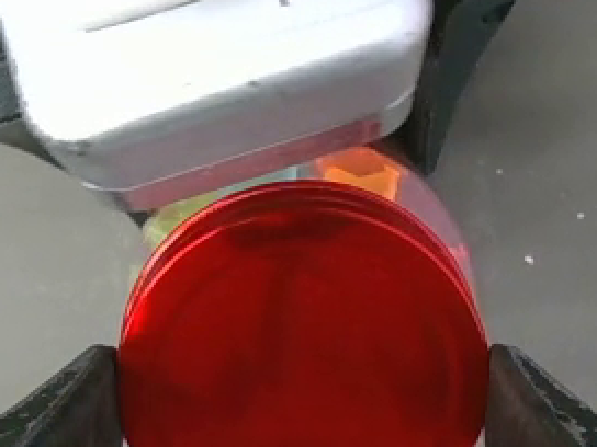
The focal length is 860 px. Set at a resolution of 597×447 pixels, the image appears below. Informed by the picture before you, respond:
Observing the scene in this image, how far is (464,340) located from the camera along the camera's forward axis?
144 millimetres

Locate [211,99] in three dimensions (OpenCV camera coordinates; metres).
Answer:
(-0.008, -0.012, 0.082)

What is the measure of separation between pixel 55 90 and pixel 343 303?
0.072 m

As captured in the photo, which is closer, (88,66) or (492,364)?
(88,66)

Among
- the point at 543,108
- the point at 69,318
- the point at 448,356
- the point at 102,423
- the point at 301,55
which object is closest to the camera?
the point at 301,55

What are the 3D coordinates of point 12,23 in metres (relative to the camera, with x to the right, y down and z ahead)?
(-0.027, -0.019, 0.084)

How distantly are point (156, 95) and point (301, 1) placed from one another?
0.016 metres

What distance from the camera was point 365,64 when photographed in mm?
84

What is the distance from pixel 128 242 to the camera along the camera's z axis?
275mm

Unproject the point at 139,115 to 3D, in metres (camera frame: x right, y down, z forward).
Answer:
(-0.015, -0.010, 0.082)

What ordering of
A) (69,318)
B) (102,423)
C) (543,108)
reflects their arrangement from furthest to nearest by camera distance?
1. (69,318)
2. (543,108)
3. (102,423)

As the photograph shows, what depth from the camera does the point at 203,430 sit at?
0.478ft

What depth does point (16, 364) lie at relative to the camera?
289mm

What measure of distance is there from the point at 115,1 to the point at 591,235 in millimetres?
215

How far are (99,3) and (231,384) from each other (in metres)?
0.080

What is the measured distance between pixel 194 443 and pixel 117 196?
0.207 ft

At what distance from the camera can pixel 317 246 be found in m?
0.142

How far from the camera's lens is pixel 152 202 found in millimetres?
104

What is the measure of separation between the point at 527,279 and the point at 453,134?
5.3 centimetres

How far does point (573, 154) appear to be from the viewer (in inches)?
10.16

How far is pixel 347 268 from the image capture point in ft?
0.466

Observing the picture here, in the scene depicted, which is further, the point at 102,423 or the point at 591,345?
the point at 591,345
